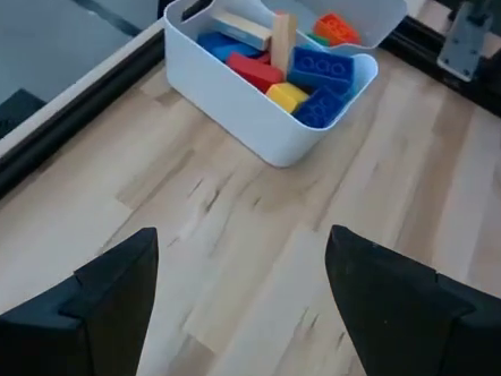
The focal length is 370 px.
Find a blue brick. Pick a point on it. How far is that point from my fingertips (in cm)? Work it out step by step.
Where the fingertips would meet: pixel (240, 246), depth ~ 11.0 cm
Blue brick: pixel (320, 110), depth ~ 36.0 cm
Forward = object depth - fingertip depth = 36.0 - 11.0 = 25.0 cm
Right of the fingertips ~ 10.2 cm
Down from the fingertips ~ -9.0 cm
Distance = sqrt(forward**2 + right**2 + down**2) = sqrt(25.0**2 + 10.2**2 + (-9.0)**2) = 28.5 cm
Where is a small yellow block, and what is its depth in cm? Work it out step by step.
Pixel: (285, 93)
Edge pixels: (274, 85), (299, 105)
Apparent span = sqrt((299 - 274)**2 + (105 - 85)**2) = 32 px
Physical span ~ 3.0 cm
Depth = focal length * physical span / apparent span = 370 * 3.0 / 32 = 34.7 cm
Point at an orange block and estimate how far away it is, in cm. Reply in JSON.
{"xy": [332, 27], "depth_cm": 47.5}
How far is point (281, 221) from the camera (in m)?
0.359
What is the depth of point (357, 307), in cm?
8.7
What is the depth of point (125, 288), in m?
0.076
